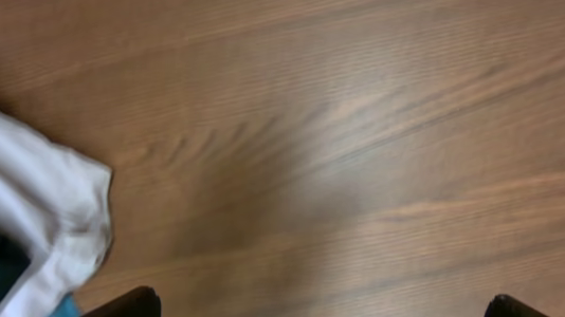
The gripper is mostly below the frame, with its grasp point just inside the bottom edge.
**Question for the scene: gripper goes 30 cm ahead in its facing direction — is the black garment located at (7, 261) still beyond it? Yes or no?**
No.

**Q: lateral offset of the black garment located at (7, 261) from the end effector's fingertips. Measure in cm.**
23.3 to the left

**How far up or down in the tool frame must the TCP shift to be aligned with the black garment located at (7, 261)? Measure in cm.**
8.9 down

